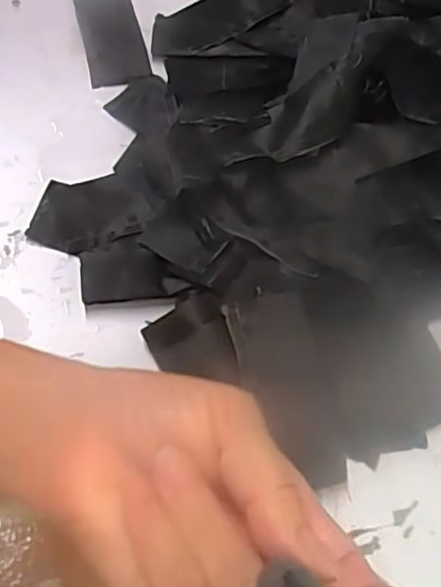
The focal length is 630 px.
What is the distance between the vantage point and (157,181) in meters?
0.456

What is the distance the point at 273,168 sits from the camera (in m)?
0.454

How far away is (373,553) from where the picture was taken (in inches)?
16.40

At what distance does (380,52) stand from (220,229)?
0.585 ft

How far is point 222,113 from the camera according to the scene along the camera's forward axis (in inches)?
18.56

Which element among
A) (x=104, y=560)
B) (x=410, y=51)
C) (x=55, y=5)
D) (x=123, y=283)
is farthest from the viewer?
(x=55, y=5)

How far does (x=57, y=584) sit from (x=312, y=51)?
399 mm

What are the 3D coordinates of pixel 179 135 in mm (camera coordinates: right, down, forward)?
(-32, -124, 478)

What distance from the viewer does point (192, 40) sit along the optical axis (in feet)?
1.755

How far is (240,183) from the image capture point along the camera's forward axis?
17.60 inches

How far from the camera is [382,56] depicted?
1.531 ft

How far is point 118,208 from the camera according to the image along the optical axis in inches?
18.03

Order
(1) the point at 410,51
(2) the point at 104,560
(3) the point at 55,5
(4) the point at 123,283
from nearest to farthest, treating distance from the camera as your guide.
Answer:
(2) the point at 104,560
(4) the point at 123,283
(1) the point at 410,51
(3) the point at 55,5

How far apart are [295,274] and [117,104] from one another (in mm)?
204

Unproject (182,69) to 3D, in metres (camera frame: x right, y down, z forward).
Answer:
(-0.031, -0.191, 0.516)

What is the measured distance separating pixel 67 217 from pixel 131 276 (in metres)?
0.069

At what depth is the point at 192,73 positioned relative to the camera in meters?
0.513

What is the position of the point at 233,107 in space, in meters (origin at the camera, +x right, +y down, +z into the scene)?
(0.010, -0.144, 0.476)

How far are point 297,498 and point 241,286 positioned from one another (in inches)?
9.25

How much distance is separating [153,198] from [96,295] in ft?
0.277

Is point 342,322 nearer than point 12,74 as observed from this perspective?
Yes

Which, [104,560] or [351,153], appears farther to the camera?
[351,153]
